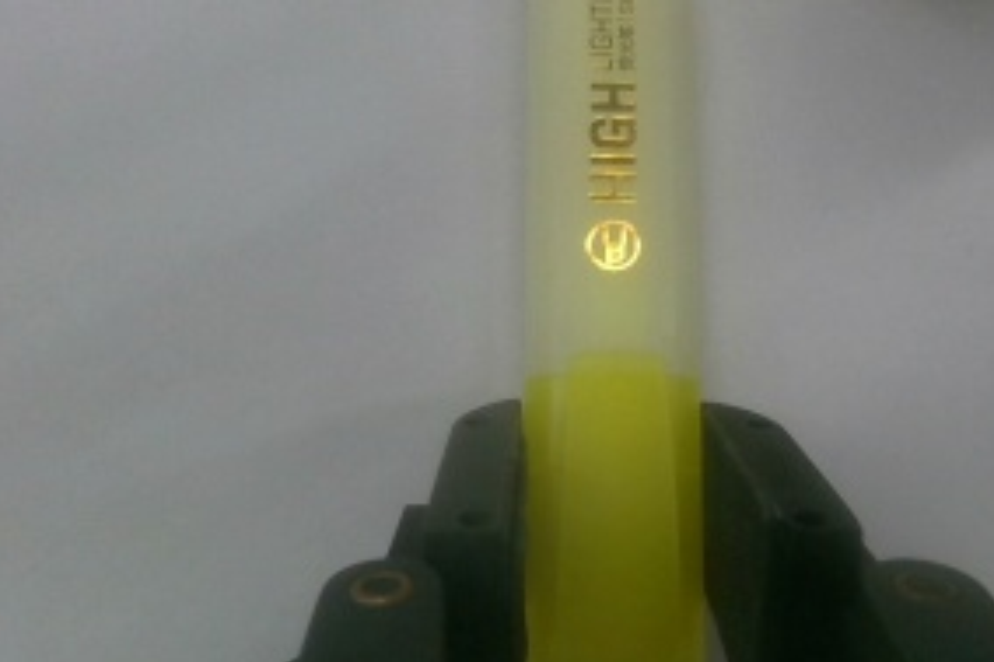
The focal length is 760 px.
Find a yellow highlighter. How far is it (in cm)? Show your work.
Pixel: (614, 572)
Endpoints: (526, 341), (698, 341)
Apparent size = 698 - 526 = 172 px
Actual size ≈ 2.0 cm
Depth = focal length · actual size / apparent size = 760 · 2.0 / 172 = 8.8 cm
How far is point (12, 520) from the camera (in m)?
0.11
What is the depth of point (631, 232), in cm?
9.0
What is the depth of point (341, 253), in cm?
11.7
